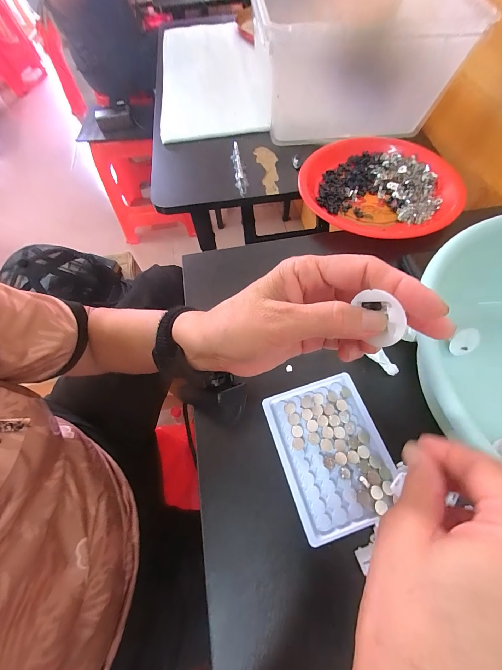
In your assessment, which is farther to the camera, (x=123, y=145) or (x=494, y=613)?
(x=123, y=145)

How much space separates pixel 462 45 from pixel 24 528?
28.11 inches

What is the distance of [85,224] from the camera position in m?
2.051

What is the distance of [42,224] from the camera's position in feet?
6.252

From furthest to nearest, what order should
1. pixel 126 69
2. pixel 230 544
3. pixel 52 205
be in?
pixel 52 205
pixel 126 69
pixel 230 544

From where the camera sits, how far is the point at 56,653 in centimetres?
18.6

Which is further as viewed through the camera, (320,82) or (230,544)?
(230,544)

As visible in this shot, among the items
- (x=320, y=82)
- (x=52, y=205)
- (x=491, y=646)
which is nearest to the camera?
(x=491, y=646)

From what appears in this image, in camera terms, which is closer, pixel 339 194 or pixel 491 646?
pixel 491 646

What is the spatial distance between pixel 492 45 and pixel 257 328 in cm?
55.4

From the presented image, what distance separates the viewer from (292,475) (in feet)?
0.845

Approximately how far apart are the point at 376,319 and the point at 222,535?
495 mm

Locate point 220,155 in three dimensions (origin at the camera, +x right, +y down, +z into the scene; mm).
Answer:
(-56, -334, 505)

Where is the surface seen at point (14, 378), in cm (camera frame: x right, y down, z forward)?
(-22.2, 4.1, 25.4)

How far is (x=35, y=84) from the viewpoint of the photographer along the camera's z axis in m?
1.898

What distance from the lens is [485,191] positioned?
17.71 inches

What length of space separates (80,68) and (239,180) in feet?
3.839

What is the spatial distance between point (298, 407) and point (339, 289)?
15.8 cm

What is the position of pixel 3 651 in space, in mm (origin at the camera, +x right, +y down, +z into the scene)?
(-149, 191, 163)

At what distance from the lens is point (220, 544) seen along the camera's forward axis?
46.2 centimetres

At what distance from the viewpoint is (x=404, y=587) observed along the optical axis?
100 mm

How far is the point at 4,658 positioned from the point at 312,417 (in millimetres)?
261

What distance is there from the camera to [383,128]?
449 mm
